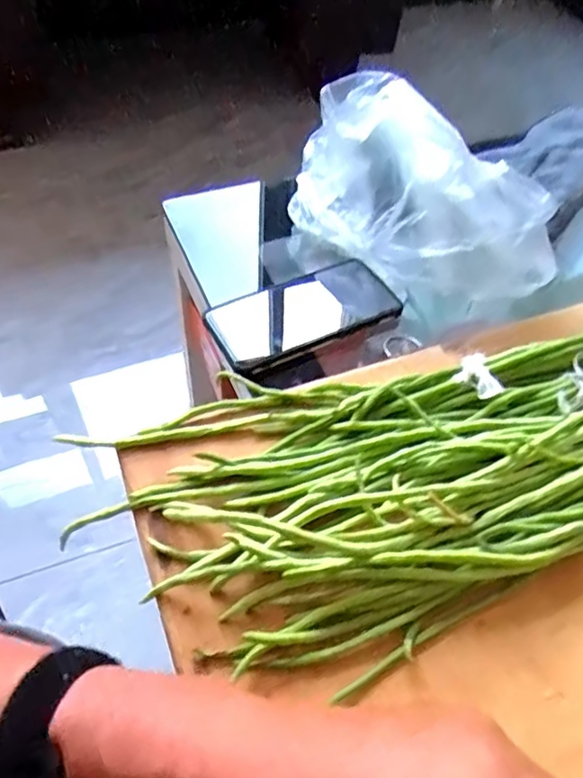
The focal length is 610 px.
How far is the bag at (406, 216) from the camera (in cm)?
57.0
